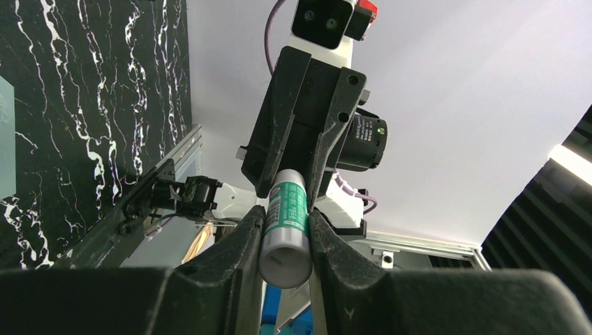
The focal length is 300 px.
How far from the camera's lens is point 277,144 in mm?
186

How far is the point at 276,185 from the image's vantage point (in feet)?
0.516

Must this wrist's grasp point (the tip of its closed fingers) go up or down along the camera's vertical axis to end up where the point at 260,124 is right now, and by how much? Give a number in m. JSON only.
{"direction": "up", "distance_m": 0.053}

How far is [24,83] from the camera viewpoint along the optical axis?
12.58 inches

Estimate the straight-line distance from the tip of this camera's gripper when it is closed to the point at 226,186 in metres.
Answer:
0.488

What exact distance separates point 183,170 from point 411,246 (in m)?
0.729

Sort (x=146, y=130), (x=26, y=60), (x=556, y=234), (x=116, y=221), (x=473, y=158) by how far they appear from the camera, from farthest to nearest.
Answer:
(x=556, y=234), (x=473, y=158), (x=146, y=130), (x=116, y=221), (x=26, y=60)

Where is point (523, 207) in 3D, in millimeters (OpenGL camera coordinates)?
(1893, -302, -2417)

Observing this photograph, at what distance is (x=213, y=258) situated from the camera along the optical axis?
7.8 cm

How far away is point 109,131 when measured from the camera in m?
0.474

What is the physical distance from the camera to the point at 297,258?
0.108m

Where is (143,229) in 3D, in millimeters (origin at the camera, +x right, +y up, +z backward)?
(-309, -124, -631)

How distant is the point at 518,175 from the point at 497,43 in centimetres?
37.2

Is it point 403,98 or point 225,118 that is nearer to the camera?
point 403,98

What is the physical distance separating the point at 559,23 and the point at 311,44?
2.283 ft

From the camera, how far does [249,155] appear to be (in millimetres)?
231

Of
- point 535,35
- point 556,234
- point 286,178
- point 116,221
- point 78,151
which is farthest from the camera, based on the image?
point 556,234

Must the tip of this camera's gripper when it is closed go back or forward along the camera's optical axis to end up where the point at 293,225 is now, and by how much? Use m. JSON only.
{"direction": "back", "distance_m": 0.033}

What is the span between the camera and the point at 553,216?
2146 millimetres

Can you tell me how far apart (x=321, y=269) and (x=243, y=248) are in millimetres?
23

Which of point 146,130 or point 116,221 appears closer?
point 116,221

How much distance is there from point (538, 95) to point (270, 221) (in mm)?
852

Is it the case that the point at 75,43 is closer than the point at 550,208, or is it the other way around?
the point at 75,43

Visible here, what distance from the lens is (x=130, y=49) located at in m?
0.496

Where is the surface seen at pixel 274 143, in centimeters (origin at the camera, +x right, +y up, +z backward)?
(-1.0, 1.7, -18.5)

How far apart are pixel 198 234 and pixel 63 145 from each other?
0.683 meters

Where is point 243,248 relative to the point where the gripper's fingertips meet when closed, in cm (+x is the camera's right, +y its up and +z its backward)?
(-1.1, -0.5, 6.1)
